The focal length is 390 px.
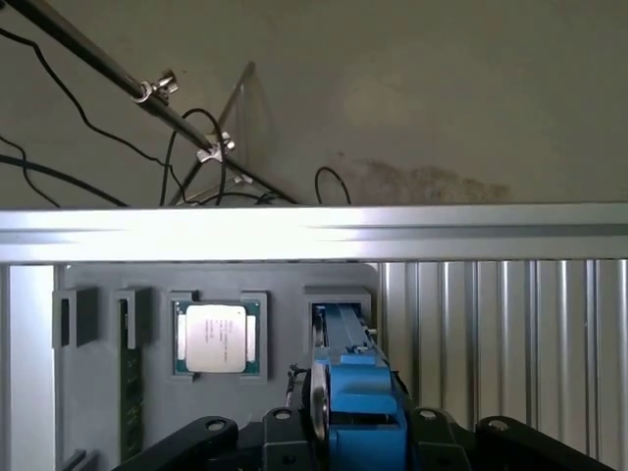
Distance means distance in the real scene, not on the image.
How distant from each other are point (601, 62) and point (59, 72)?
1.576m

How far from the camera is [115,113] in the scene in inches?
43.84

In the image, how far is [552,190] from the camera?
1096mm

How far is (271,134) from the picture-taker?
110.4 centimetres

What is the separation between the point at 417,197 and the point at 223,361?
0.951m

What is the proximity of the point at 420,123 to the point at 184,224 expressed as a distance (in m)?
0.989

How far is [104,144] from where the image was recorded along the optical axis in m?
1.110

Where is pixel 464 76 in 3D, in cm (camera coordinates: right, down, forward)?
(43.8, -47.5, 111.0)

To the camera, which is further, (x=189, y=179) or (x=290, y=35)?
(x=290, y=35)

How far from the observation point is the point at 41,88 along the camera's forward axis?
1118 millimetres

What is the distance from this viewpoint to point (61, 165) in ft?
3.650

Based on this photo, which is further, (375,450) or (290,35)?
(290,35)

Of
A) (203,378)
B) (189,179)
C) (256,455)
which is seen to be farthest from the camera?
(189,179)

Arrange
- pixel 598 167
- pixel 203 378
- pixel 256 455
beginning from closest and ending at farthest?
pixel 256 455
pixel 203 378
pixel 598 167

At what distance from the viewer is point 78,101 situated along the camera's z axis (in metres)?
1.116

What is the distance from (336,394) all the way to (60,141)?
1306mm

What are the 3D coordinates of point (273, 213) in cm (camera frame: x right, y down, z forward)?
(-2.7, -1.8, 25.9)

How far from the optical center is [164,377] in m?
0.252

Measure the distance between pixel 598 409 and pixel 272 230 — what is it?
251mm

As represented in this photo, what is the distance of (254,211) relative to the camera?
260 mm

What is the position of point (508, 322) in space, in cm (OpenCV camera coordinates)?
(13.2, 5.6, 25.9)

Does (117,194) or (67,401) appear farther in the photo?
(117,194)

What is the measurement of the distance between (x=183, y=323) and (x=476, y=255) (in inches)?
7.68
